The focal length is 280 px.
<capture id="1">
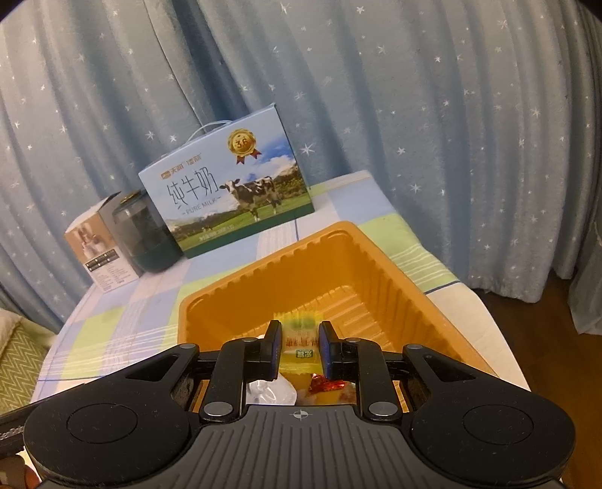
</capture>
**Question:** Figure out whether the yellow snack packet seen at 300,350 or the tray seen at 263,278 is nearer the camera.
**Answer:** the yellow snack packet

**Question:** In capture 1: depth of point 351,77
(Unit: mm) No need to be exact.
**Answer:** 539 mm

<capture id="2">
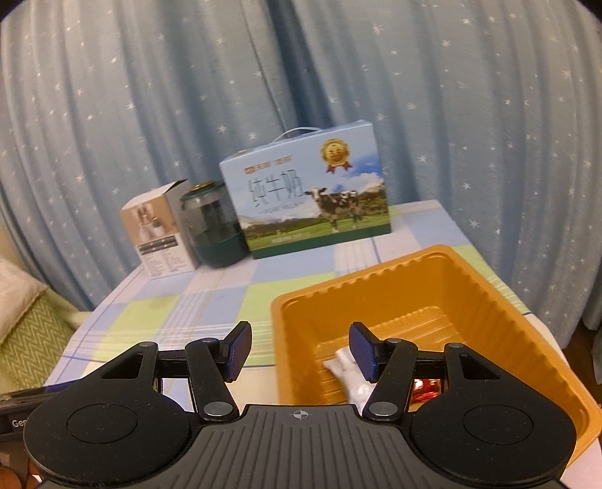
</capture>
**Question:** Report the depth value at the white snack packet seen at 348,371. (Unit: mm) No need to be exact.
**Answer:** 248 mm

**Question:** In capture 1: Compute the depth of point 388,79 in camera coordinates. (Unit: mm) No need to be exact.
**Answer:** 542 mm

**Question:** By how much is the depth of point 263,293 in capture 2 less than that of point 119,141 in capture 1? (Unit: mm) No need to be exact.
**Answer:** 156 mm

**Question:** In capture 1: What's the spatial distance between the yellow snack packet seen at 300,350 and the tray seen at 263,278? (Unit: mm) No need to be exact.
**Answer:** 183 mm

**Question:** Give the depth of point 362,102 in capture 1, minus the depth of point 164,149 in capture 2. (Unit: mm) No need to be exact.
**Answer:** -104 mm

